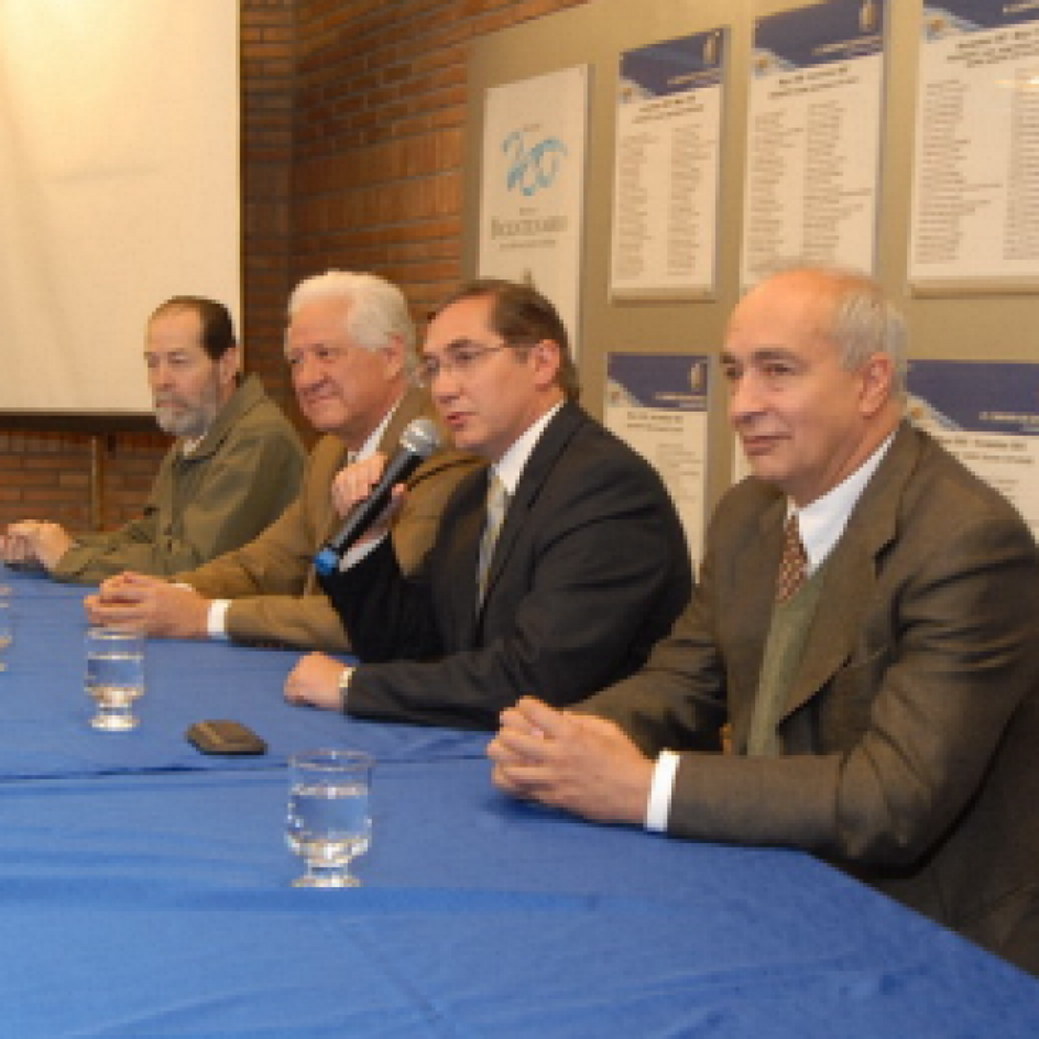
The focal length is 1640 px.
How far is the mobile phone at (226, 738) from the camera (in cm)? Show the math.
Opposite edges: (185, 739), (264, 739)
Real size across the line of sight ≈ 10.4 cm
Size in the image = 264 − 185 = 79 px
Distance from the camera = focal length × real size / size in the image = 1640 × 10.4 / 79 = 215.9 cm
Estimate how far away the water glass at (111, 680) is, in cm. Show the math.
Opposite edges: (114, 629), (114, 732)
Real size across the line of sight ≈ 14.9 cm
Size in the image = 732 − 629 = 103 px
Distance from the camera = focal length × real size / size in the image = 1640 × 14.9 / 103 = 237.2 cm
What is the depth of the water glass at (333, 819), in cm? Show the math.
Opposite edges: (329, 750), (328, 888)
Real size across the line of sight ≈ 13.5 cm
Size in the image = √((329 − 328)² + (888 − 750)²) = 138 px
Distance from the camera = focal length × real size / size in the image = 1640 × 13.5 / 138 = 160.4 cm
